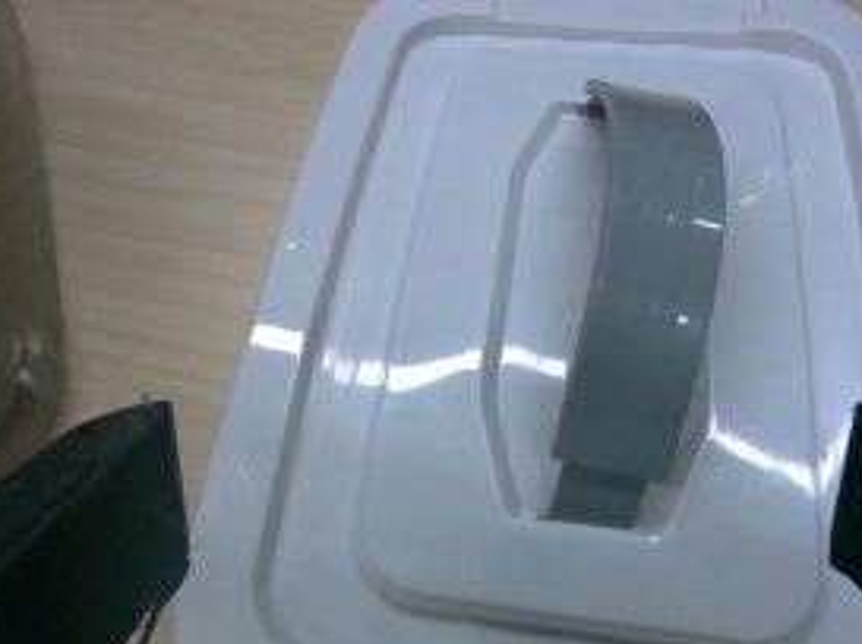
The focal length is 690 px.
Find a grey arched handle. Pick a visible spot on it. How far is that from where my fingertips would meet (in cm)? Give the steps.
Where the fingertips would meet: at (501, 418), depth: about 11.2 cm
Grey arched handle: at (658, 247), depth: about 13.3 cm
Ahead = object depth - fingertip depth = 13.3 - 11.2 = 2.1 cm
Right of the fingertips: about 3.2 cm
Down from the fingertips: about -3.2 cm
Total distance = sqrt(ahead^2 + right^2 + down^2) = sqrt(2.1^2 + 3.2^2 + (-3.2)^2) = 5.0 cm
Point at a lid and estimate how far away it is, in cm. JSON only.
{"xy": [418, 620], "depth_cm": 15.0}
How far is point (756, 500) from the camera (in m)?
0.16
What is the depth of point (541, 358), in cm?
17.5
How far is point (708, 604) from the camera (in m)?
0.15
